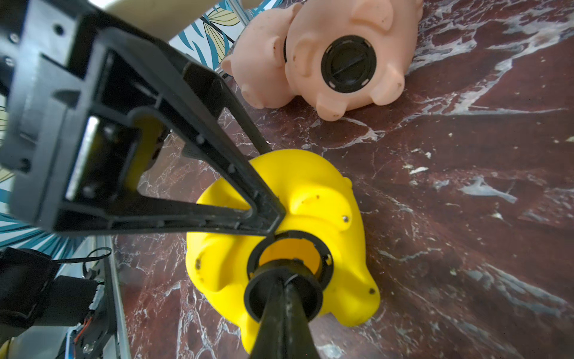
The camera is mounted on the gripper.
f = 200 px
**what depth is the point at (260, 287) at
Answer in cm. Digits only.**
9

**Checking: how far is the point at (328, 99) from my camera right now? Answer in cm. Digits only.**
19

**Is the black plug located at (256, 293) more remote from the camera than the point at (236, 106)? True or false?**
false

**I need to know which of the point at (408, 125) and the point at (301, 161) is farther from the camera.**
point at (408, 125)

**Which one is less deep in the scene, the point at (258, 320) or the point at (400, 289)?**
point at (258, 320)

